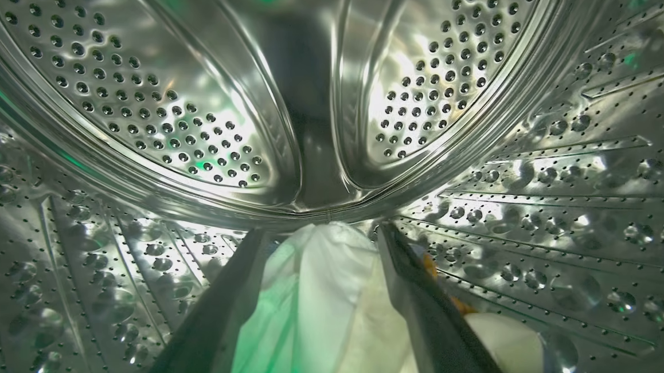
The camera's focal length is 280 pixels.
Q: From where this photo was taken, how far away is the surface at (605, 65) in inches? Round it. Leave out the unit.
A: 8
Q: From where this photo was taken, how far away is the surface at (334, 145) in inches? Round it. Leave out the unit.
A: 11
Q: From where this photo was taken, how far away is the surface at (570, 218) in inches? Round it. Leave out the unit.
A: 8
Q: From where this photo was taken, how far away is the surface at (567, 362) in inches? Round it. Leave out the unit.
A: 6
